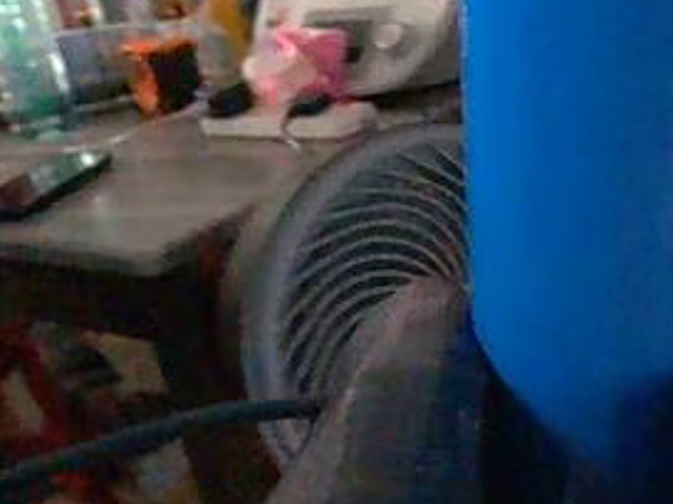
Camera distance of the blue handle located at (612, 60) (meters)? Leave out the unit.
0.064

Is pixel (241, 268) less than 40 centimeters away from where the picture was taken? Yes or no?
No

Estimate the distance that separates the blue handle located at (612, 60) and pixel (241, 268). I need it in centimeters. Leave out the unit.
56.3

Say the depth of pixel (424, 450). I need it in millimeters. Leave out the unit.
67

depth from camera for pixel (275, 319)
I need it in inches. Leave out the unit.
24.5

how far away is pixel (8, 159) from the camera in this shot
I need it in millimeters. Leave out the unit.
1214

